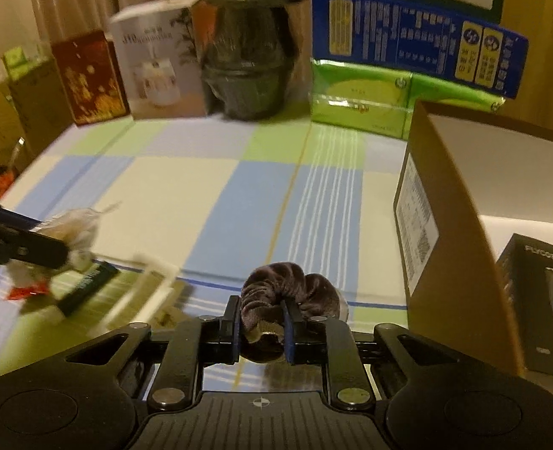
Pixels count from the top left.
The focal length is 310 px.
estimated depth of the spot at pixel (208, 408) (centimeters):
5.3
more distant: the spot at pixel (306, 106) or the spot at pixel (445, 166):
spot at pixel (306, 106)
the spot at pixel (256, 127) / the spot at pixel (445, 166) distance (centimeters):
30.6
